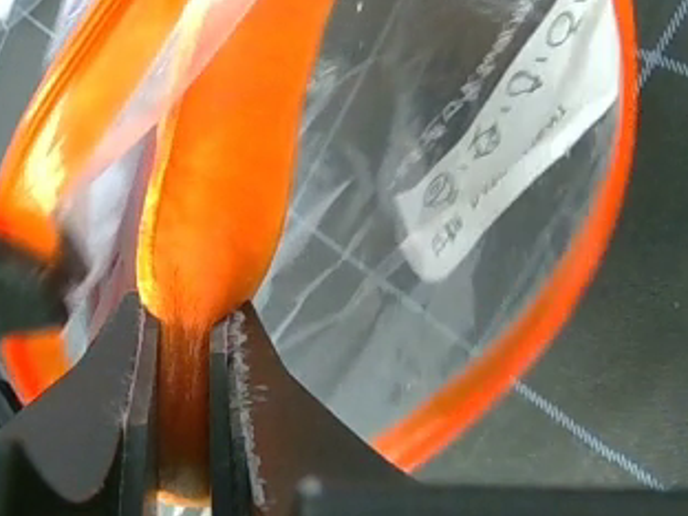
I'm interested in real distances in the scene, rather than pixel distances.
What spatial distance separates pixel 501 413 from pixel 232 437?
216 mm

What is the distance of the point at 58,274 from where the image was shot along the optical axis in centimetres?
14.0

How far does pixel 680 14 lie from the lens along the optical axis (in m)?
0.275

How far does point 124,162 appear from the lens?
0.456 ft

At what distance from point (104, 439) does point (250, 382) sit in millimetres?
23

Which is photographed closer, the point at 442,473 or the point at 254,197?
the point at 442,473

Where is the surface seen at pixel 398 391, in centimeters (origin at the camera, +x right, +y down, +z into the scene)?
(1.8, 4.7, 31.6)

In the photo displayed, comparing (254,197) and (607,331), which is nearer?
(254,197)

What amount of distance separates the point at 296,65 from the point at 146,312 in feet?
0.154

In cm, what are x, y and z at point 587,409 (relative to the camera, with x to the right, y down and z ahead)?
(7.1, 4.5, 27.4)

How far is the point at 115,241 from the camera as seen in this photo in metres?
0.146

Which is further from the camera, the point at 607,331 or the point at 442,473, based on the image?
the point at 607,331

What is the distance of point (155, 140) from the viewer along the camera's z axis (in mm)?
133

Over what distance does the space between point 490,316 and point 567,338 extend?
0.026 meters

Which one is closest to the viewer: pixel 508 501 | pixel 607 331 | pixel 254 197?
pixel 508 501

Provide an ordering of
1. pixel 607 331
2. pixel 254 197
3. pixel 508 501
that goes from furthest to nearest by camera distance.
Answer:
1. pixel 607 331
2. pixel 254 197
3. pixel 508 501

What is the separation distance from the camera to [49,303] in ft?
0.458

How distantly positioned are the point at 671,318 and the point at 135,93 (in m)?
0.184

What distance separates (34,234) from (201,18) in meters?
0.045

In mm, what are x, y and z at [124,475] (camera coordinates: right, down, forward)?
(-20, 20, 76)

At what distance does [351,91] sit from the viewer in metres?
0.347

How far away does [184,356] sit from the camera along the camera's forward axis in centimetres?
12.3

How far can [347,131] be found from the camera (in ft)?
1.136
